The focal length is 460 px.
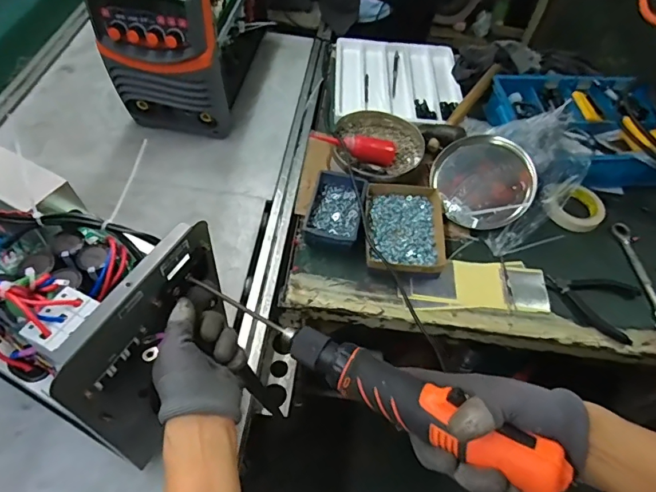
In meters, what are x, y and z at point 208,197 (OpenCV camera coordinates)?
(-0.235, -0.095, 0.895)

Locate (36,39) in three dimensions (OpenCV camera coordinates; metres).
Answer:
(-0.728, -0.516, 1.138)

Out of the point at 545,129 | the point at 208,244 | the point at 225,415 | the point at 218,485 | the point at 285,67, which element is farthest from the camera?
the point at 285,67

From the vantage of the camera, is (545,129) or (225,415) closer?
(225,415)

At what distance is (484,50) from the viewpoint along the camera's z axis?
1.08 metres

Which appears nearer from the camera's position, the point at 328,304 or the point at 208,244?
the point at 208,244

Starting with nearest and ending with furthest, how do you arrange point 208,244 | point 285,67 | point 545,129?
point 208,244, point 545,129, point 285,67

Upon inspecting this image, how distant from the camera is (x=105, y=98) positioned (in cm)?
102.1

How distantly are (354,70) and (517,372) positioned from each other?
839 mm

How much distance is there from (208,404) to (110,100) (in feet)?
2.86

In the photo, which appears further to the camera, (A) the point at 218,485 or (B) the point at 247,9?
(B) the point at 247,9

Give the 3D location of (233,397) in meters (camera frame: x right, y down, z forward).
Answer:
(-0.084, 0.135, 0.406)

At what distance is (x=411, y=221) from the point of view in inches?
33.12

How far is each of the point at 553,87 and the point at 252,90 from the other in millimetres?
707

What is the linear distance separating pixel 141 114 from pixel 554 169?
2.721 feet

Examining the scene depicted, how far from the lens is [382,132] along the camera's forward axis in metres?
0.98

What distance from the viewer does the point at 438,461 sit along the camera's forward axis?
34.9cm

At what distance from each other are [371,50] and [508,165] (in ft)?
1.63

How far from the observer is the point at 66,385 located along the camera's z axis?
365 millimetres

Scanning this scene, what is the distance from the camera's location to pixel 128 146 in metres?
0.94

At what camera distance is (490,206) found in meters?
0.87

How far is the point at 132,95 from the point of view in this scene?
34.86 inches

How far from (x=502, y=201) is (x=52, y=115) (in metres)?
0.96
